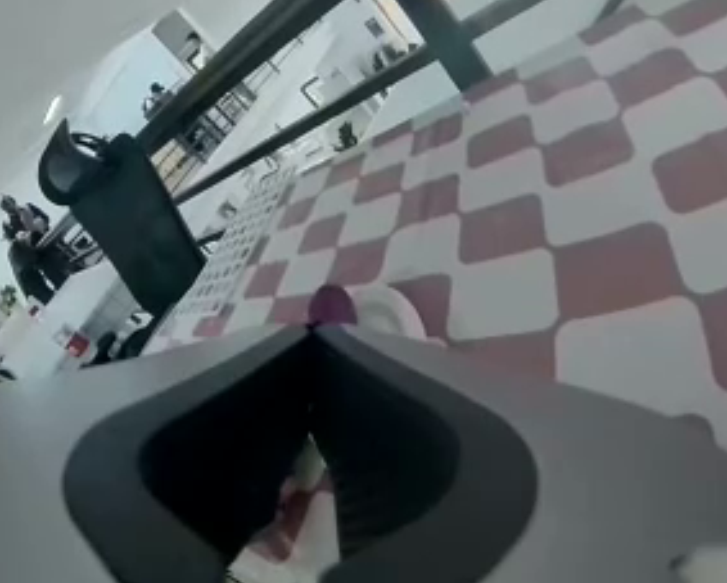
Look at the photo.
Where along the depth axis is the plate at (381, 309), counting from the camera? Round it.
Answer:
42 cm
What's the distance from my viewpoint to the surface at (391, 260)? Round it.
Answer:
46 cm
Say the depth of the surface at (435, 199). Round it.
Answer:
46 cm
Measure the surface at (332, 199) to the plate at (381, 309), straight line. Round it.
Answer:
28 cm
Between the surface at (656, 217) and the surface at (332, 199), what's closest to the camera?
Answer:
the surface at (656, 217)
By how much does the camera's distance to the surface at (137, 268) exceed its distance to the surface at (561, 175)? Round it.
Answer:
78 cm
Depth of the surface at (394, 132) from the viewer? Round it.
Answer:
63 cm
